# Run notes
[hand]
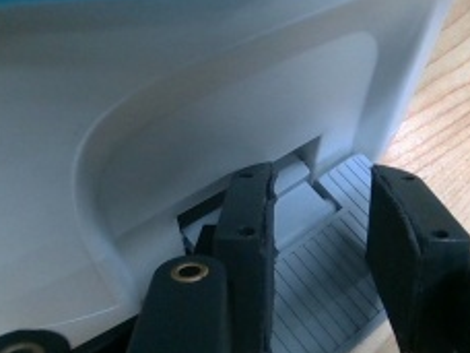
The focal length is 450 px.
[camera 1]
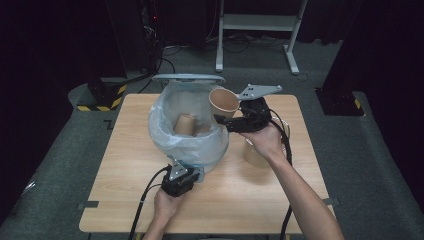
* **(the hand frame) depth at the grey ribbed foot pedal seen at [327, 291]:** 9.6 cm
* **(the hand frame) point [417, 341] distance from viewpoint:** 7.2 cm
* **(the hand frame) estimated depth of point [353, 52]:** 9.0 cm
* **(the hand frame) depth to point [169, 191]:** 7.7 cm
